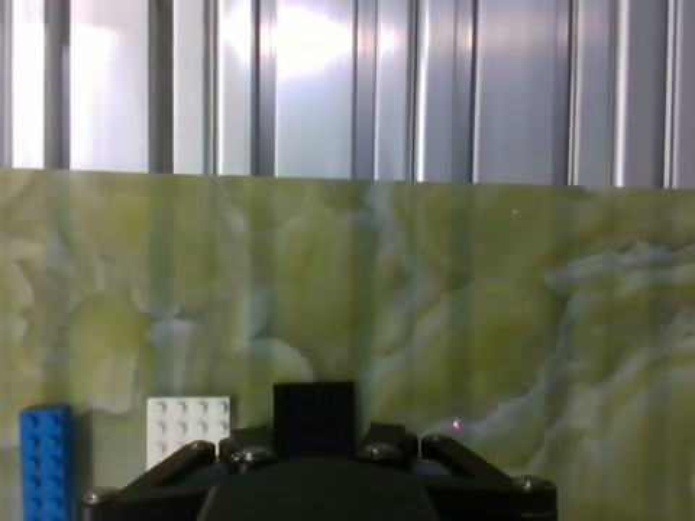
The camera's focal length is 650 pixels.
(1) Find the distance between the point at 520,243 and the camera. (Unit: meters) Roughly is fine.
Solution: Looks like 0.26 m.
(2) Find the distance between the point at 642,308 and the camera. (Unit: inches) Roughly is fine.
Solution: The camera is 11 in from the point at 642,308.
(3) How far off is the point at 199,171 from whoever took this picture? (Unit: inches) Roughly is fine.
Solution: Approximately 10 in.
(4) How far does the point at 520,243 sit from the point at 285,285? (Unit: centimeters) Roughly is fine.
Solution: I'd say 10 cm.
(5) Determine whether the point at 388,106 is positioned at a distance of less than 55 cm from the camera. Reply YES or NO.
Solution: YES
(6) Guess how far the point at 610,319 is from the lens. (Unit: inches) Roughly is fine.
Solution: Its depth is about 11 in.
